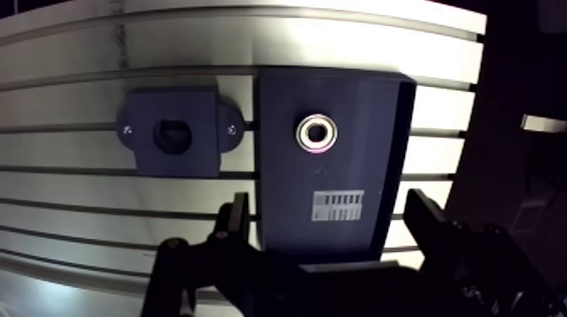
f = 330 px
**Kindly provide the distance between the tray at (287, 194) and the housing at (199, 156). Answer in millimetres. No need to be exact.**
92

**For the housing and the white paper label, which is farther from the camera?**
white paper label

**What distance separates the white paper label at (337, 206) from the bearing at (318, 131) (millimetres)? No need to be exact.**
83

**I want to know how far the bearing is from the camera. Answer in millimetres. No need to be exact.**
277

